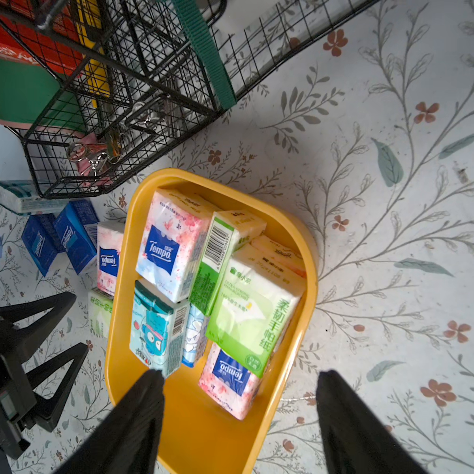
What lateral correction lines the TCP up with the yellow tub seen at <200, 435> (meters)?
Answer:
left: 0.044
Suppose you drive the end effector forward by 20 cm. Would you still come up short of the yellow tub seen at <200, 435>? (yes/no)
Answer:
No
